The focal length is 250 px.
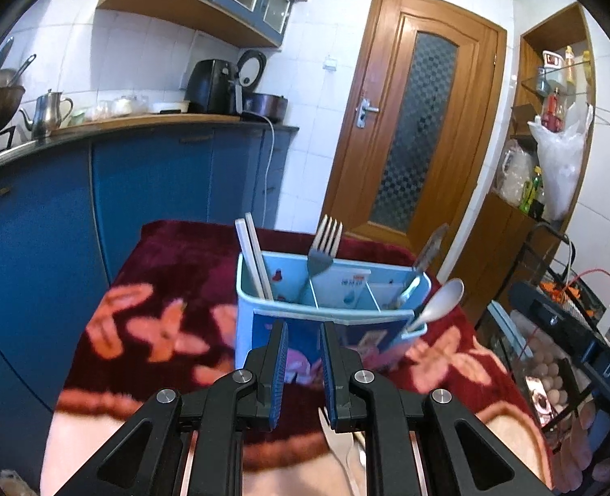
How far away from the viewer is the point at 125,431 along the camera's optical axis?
42 mm

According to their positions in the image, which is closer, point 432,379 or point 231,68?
point 432,379

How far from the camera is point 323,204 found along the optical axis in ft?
5.097

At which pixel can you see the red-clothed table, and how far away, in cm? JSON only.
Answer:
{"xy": [149, 289], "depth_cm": 28.5}

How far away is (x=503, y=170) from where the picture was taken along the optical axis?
948 mm

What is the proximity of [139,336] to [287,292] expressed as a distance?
0.601ft

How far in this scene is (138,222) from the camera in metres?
0.577

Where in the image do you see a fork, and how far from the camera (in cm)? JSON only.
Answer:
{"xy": [324, 245], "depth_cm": 22.7}

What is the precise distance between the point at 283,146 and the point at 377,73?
70.8cm

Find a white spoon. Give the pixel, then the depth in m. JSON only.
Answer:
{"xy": [442, 302], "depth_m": 0.236}

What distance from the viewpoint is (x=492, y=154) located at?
1.108 m

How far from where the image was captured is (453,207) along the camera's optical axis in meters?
1.317

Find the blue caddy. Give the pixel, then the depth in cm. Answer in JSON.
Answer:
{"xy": [312, 310], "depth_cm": 17.0}

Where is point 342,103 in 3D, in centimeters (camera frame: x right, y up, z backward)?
(21.7, 84.5, -128.7)

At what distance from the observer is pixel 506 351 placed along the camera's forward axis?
1.320 feet

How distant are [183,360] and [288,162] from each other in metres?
1.458

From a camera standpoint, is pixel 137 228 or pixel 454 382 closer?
pixel 454 382

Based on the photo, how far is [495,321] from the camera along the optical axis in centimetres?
48.5

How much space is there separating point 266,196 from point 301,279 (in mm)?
1235

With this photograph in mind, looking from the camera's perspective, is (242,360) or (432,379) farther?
(432,379)

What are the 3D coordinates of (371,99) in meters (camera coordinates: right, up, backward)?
(0.373, 0.844, -1.207)
